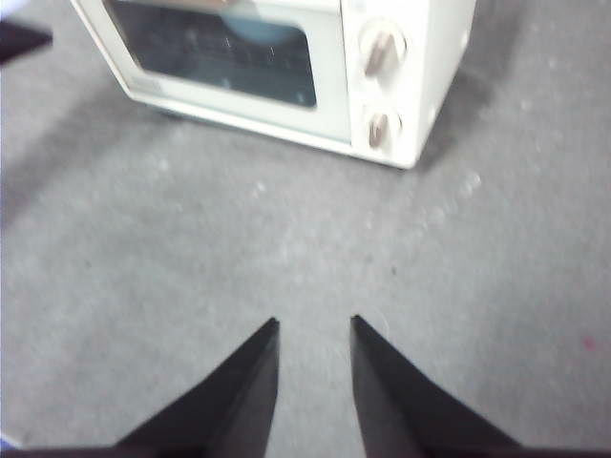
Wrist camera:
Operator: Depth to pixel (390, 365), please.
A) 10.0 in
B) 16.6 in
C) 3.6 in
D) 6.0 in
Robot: C
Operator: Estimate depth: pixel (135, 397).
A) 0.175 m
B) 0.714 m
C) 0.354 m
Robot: C
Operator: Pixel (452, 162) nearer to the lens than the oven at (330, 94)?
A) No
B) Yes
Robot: A
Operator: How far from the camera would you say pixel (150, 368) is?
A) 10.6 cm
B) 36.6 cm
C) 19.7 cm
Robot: B
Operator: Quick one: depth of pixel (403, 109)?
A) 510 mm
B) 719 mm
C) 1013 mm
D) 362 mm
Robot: D
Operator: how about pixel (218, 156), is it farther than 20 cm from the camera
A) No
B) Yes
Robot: B
